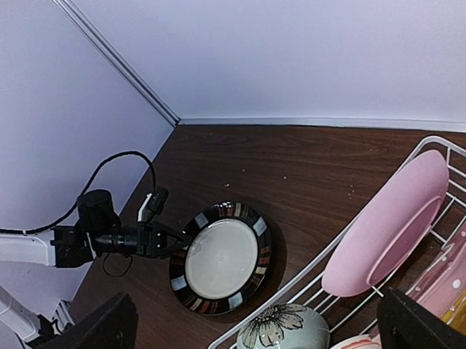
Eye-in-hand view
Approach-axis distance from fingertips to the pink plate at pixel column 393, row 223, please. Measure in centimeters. 11.6 cm or so.
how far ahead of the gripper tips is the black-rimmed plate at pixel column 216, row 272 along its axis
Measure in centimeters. Roughly 30.4 cm.
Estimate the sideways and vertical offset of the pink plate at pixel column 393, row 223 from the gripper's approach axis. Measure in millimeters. Go 116 mm right and 50 mm down.
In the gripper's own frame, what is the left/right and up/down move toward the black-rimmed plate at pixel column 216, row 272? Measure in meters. Move 0.069 m left and 0.298 m down.
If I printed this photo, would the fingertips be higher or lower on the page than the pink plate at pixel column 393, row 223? The fingertips are lower in the photo.
